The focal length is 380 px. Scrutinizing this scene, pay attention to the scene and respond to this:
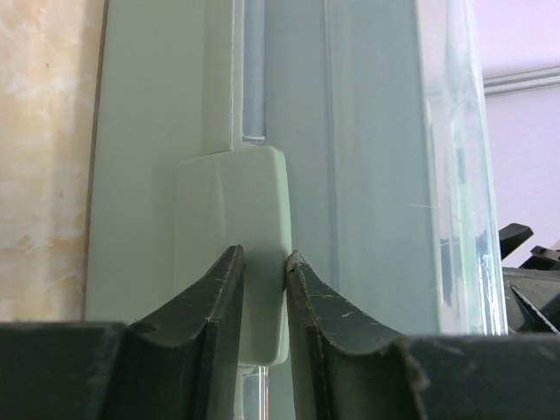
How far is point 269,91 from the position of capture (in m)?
0.192

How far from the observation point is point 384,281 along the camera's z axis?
0.580 feet

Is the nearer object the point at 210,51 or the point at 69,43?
the point at 210,51

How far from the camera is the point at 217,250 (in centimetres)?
16.2

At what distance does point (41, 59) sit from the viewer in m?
0.201

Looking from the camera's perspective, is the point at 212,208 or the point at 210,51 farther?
the point at 210,51

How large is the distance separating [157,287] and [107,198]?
0.065m

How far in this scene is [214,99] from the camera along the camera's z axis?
0.182 metres

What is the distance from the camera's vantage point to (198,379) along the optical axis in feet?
0.243

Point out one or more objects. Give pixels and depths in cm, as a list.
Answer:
- green latch [235,192]: 16.4 cm

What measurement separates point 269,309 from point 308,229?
0.051 meters

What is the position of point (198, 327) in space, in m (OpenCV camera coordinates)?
(-0.017, 0.024, 0.076)

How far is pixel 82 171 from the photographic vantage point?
22.4 centimetres

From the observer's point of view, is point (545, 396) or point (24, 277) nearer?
point (545, 396)

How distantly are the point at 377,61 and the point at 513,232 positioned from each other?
26.1 cm

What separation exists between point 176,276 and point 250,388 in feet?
0.192

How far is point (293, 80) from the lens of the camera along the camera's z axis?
198mm

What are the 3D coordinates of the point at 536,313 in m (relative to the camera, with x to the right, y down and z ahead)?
(0.177, 0.072, 0.267)
